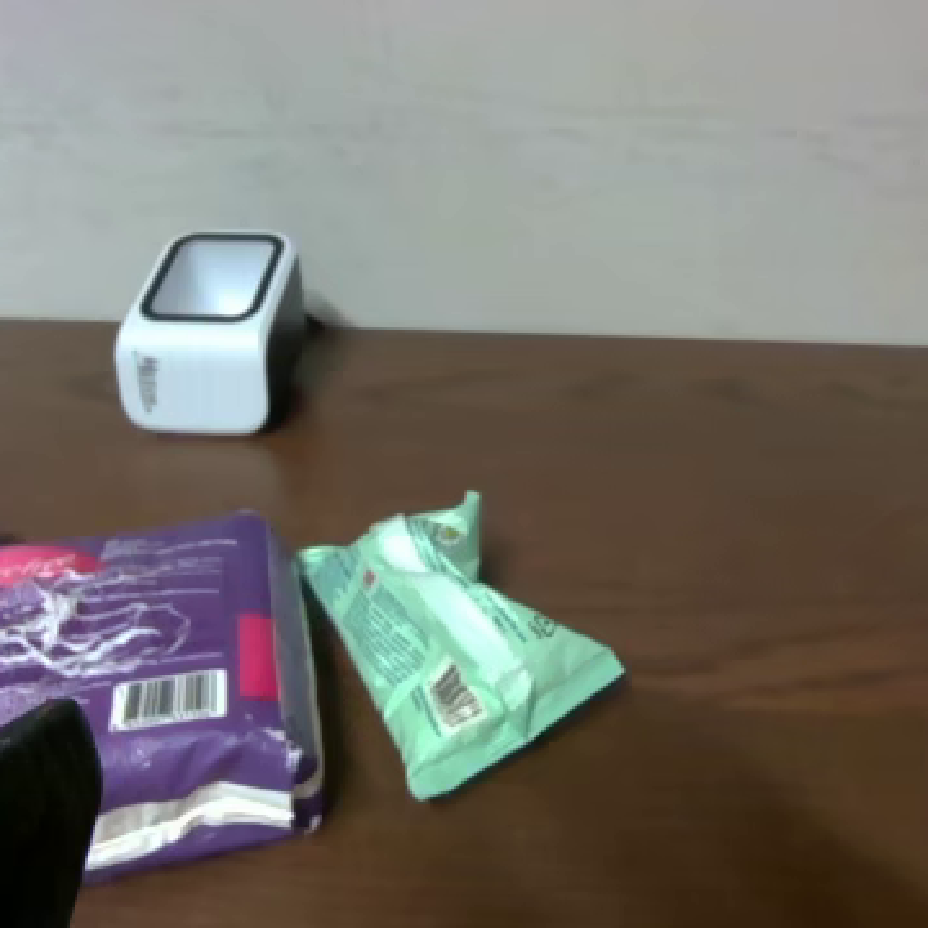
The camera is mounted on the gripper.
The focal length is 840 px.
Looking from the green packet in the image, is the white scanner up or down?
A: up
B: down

A: up

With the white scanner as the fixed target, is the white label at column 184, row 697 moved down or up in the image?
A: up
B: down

A: up

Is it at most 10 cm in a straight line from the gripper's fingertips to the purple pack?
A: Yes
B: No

B: No

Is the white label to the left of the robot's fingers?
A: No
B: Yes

B: Yes

